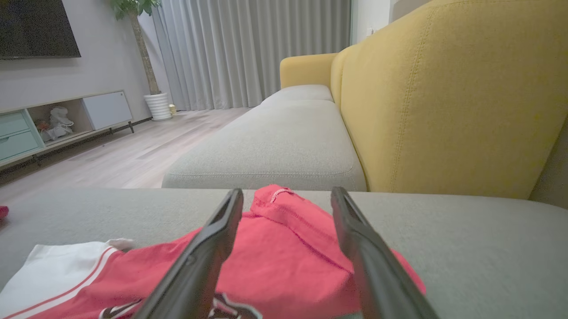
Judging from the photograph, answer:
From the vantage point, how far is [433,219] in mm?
284

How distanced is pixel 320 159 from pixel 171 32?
4.087 metres

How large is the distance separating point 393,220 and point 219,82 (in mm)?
3928

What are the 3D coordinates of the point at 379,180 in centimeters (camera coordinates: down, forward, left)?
(0.7, 50.9, -22.2)

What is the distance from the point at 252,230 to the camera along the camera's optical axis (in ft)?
0.655

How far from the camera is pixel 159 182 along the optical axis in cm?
131.8

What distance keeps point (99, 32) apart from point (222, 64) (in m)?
1.594

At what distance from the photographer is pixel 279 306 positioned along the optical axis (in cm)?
14.2

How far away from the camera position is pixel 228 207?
0.096 m

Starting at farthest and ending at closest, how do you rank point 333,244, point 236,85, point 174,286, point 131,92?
point 236,85 > point 131,92 > point 333,244 > point 174,286

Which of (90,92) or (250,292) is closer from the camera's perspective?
(250,292)

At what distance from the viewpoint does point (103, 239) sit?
0.932ft

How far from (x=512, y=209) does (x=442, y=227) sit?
5.61 inches

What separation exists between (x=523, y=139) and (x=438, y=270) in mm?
353

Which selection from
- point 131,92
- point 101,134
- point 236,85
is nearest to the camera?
point 101,134

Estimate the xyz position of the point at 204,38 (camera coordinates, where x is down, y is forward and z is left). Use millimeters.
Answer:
(-2181, 3364, 1243)

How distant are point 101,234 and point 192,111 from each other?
3.963 m

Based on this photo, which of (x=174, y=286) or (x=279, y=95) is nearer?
(x=174, y=286)

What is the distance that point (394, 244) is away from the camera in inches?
9.49

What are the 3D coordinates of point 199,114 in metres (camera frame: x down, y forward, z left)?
(-1.010, 3.483, 1.350)

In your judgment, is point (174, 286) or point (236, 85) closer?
point (174, 286)

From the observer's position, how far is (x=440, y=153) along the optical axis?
401mm

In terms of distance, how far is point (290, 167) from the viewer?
0.543 metres
